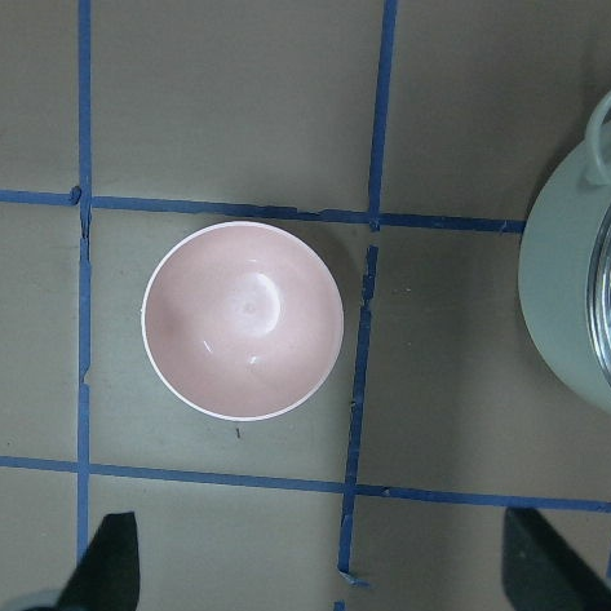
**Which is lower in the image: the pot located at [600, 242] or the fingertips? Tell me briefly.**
In the image, the fingertips appear lower than the pot located at [600, 242].

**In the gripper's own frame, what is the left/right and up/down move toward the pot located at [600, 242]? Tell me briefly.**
You'd move 18.9 cm to the right and 7.8 cm up.

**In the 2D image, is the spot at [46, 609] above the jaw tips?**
No.

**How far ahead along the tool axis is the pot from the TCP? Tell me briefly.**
Estimated 21.1 cm.

